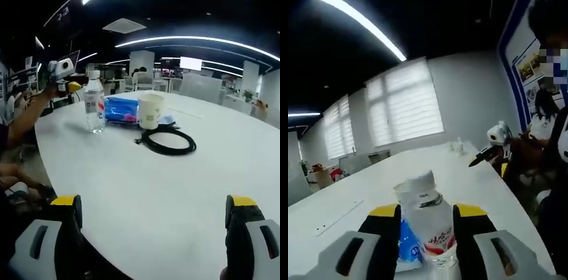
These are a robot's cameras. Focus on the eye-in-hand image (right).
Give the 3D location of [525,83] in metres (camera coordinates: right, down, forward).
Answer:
(1.520, -0.924, 1.340)

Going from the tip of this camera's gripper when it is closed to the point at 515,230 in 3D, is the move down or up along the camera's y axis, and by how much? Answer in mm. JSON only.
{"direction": "down", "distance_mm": 118}

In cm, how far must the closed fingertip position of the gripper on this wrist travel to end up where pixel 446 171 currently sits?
52.6

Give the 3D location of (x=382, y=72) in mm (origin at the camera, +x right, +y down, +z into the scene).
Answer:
(-1121, -1696, 2592)

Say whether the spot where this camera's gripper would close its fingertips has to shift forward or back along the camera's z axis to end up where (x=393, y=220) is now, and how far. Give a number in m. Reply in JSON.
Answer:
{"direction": "back", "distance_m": 0.046}

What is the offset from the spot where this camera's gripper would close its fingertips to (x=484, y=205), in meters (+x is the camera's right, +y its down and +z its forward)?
(0.151, 0.115, 0.150)

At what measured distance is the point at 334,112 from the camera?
3066mm

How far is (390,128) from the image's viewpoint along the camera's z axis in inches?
106.58

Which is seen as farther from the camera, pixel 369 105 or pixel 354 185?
pixel 369 105

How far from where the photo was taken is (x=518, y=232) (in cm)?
13.8

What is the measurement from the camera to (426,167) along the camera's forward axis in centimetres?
77.9

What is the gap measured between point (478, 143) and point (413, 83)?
1.86 metres

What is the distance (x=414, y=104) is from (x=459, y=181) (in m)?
2.30

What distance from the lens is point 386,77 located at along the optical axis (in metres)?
2.60

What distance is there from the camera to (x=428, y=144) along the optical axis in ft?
8.42

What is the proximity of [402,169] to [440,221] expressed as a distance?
79.6 centimetres

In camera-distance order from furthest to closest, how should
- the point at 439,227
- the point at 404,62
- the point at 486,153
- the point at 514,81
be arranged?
the point at 404,62 > the point at 514,81 > the point at 486,153 > the point at 439,227

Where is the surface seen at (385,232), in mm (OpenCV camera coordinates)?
(-28, 59, 60)

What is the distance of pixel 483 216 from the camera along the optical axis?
7.0 centimetres

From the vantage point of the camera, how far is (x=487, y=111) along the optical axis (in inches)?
86.06

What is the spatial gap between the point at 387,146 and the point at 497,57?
323.3 centimetres

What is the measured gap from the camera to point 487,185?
374 mm

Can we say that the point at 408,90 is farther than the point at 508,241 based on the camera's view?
Yes

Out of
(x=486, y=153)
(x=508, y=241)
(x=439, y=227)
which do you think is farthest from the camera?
(x=486, y=153)

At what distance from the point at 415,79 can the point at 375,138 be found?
5.441ft

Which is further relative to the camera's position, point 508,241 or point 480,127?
point 480,127

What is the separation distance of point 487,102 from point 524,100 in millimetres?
776
